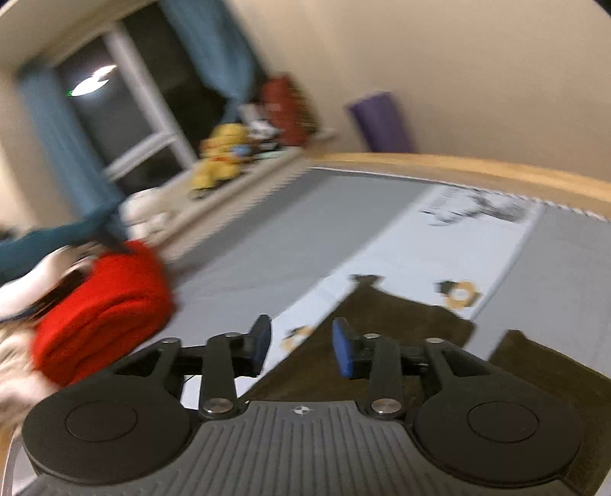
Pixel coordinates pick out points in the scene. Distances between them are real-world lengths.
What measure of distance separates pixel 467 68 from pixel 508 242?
71.4cm

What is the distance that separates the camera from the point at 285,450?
0.044 meters

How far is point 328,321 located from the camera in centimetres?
51.7

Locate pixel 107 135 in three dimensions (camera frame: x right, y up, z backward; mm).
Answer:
(-1514, 902, -1593)

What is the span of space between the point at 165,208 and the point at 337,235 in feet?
3.224

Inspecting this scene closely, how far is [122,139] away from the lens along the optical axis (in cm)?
166.1

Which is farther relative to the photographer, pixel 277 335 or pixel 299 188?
pixel 299 188

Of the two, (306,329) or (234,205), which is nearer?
(306,329)

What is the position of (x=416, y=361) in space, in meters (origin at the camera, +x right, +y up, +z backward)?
(0.034, -0.034, -0.082)

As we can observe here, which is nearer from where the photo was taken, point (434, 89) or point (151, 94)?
point (434, 89)

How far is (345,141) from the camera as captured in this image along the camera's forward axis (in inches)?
54.74

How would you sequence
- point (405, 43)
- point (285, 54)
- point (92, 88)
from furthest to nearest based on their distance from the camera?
point (92, 88)
point (285, 54)
point (405, 43)

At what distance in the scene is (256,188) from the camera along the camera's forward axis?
52.51 inches

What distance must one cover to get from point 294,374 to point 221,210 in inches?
40.71

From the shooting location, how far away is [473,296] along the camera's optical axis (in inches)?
15.95

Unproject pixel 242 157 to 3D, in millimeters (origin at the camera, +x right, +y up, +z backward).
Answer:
(-353, 515, -1403)

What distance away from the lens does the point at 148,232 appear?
1203 millimetres

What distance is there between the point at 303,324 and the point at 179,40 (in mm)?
2257

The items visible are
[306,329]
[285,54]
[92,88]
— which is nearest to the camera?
[306,329]

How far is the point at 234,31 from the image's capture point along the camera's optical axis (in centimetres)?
140.3

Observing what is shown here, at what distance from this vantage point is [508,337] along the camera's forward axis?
0.314m

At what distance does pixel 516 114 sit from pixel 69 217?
7.649ft

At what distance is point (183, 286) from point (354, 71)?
1.221 m
